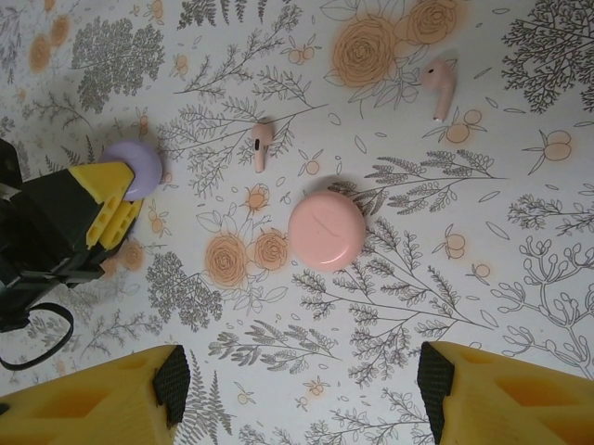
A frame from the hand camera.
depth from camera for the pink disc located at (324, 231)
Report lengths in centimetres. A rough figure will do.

21

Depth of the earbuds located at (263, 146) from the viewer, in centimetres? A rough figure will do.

25

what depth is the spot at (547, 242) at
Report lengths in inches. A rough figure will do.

7

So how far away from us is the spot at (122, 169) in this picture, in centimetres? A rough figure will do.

28

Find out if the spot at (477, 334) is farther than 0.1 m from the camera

Yes.

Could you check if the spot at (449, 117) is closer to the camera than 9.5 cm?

No.

